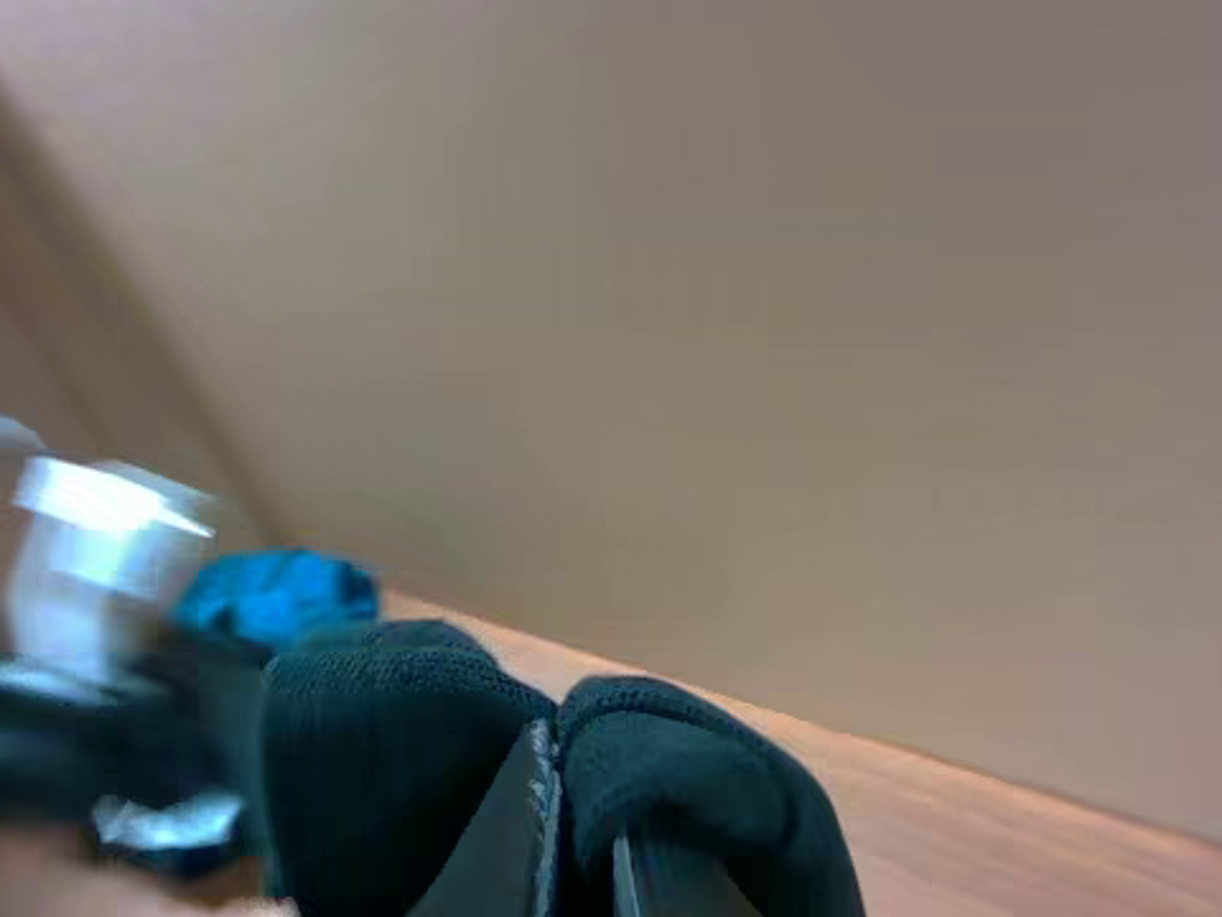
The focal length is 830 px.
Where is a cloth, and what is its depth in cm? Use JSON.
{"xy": [263, 597], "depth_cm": 75.9}
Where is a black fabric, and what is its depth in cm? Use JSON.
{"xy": [675, 775], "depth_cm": 7.6}
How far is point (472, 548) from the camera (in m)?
0.829
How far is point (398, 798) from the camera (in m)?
0.096
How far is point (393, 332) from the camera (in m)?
0.689
